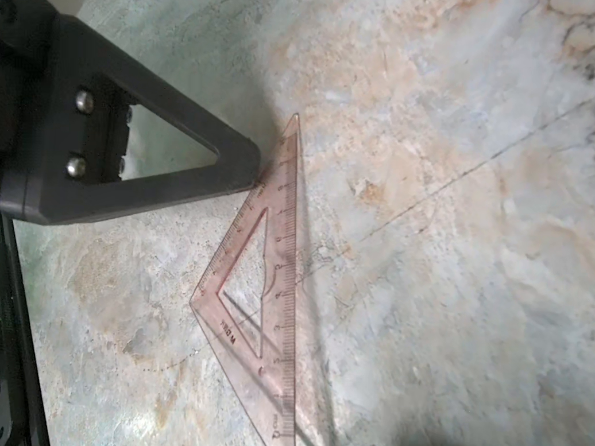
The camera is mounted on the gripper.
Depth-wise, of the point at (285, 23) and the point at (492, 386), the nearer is the point at (492, 386).
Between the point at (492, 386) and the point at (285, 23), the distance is 15.2 cm.
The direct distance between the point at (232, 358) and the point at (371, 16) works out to 12.6 cm.
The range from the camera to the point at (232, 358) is 14.0 cm.
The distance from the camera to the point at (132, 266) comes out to 20.2 cm.
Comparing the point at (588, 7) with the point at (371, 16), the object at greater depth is the point at (371, 16).
